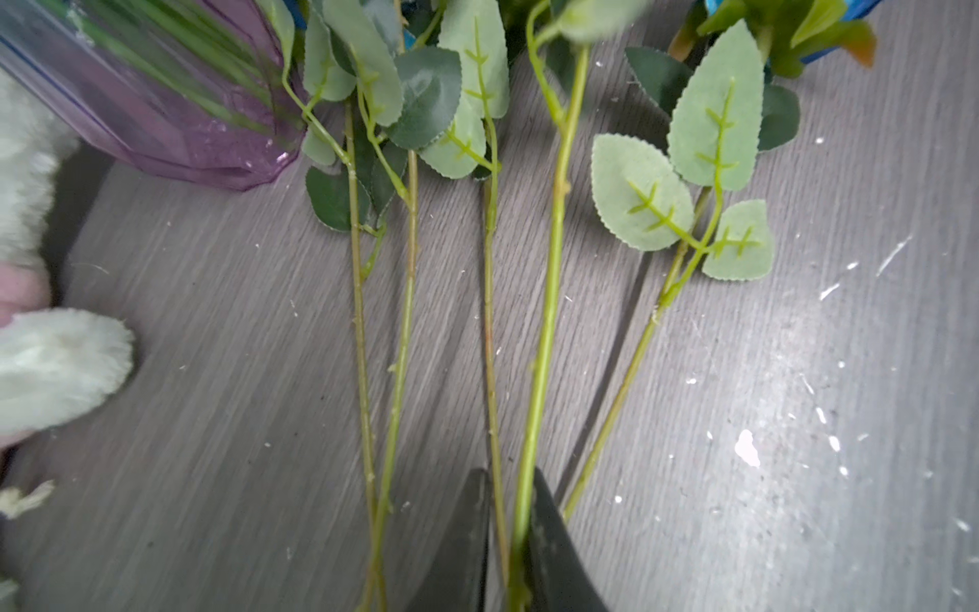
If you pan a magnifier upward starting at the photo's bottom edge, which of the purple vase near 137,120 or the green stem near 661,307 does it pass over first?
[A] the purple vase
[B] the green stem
B
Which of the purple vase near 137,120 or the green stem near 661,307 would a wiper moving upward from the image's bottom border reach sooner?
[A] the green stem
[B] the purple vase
A
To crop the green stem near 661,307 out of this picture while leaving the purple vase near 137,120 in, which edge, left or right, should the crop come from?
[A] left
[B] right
B
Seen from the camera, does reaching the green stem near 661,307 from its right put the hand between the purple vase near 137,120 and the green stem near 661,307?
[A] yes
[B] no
B
